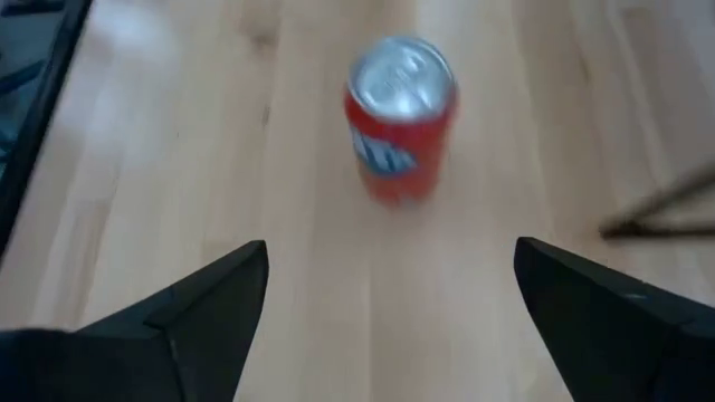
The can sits 0.106 metres from the gripper's fingertips.
